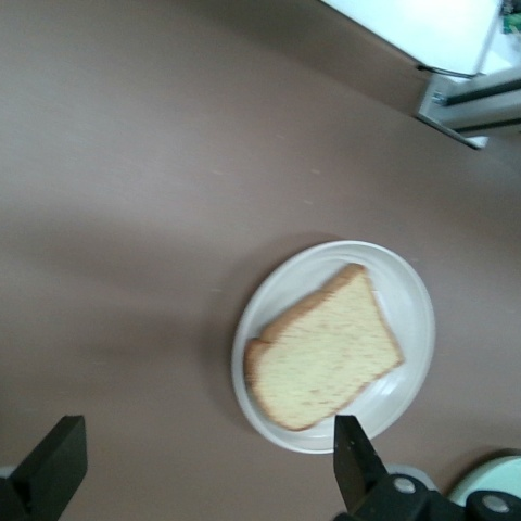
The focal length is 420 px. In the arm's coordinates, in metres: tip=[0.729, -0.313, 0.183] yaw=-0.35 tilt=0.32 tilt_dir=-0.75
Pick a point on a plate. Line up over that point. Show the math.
Plate: at (303, 274)
Where the gripper would land: (155, 295)
Error right in the image ≈ 0.128 m
Error up in the image ≈ 0.009 m
Image right, in the arm's axes = (cos(yaw), sin(yaw)) = (cos(-0.35), sin(-0.35)) = (0.939, -0.343)
Image up, in the arm's axes = (-sin(yaw), cos(yaw)) = (0.343, 0.939)
Move = error right × image right + error up × image up = 0.128 × (0.939, -0.343) + 0.009 × (0.343, 0.939) = (0.123, -0.035) m
Target = tip + move = (0.729, -0.313) + (0.123, -0.035) = (0.852, -0.348) m
Distance to move = √(0.123² + (-0.035)²) = 0.128 m
Lined up already (within 0.02 m)? 0.128 ≥ 0.02, so no
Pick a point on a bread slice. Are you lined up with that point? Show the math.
Bread slice: at (332, 344)
Where the gripper would land: (155, 295)
Error right in the image ≈ 0.148 m
Error up in the image ≈ -0.052 m
Image right, in the arm's axes = (cos(yaw), sin(yaw)) = (cos(-0.35), sin(-0.35)) = (0.939, -0.343)
Image up, in the arm's axes = (-sin(yaw), cos(yaw)) = (0.343, 0.939)
Move = error right × image right + error up × image up = 0.148 × (0.939, -0.343) + (-0.052) × (0.343, 0.939) = (0.121, -0.100) m
Target = tip + move = (0.729, -0.313) + (0.121, -0.100) = (0.850, -0.413) m
Distance to move = √(0.121² + (-0.100)²) = 0.157 m
Lined up (within 0.02 m)? 0.157 ≥ 0.02, so no
